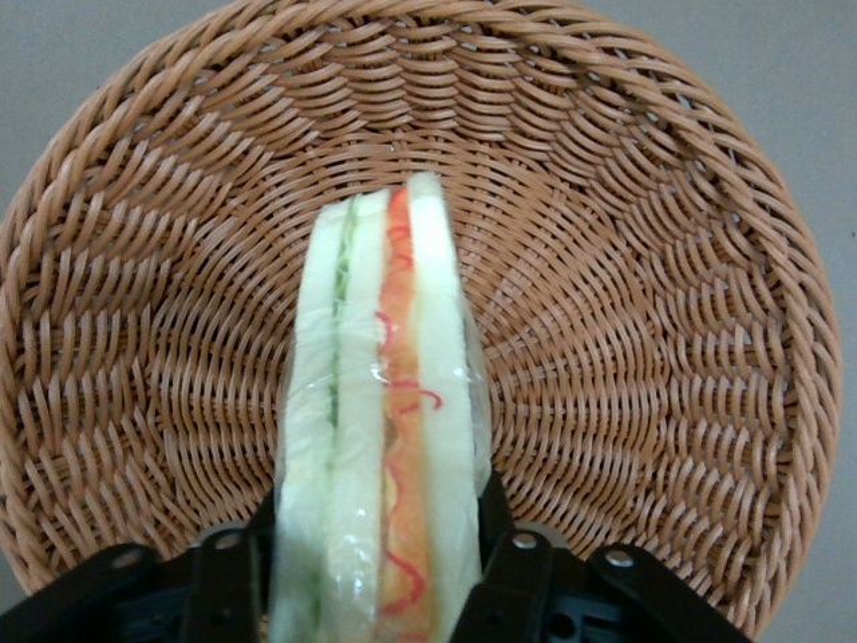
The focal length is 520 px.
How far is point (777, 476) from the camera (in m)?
0.18
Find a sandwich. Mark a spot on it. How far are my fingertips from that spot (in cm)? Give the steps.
Where the fingertips would meet: at (393, 494), depth ≈ 16.3 cm
Sandwich: at (382, 442), depth ≈ 12.6 cm
Ahead = object depth - fingertip depth = 12.6 - 16.3 = -3.7 cm
Right of the fingertips ≈ 0.0 cm
Down from the fingertips ≈ -2.5 cm
Straight-line distance = √(ahead² + right² + down²) = √((-3.7)² + 0.0² + (-2.5)²) = 4.5 cm
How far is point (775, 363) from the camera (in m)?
0.18
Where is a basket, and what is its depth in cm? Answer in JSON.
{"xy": [643, 336], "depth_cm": 21.1}
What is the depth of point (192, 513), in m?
0.23
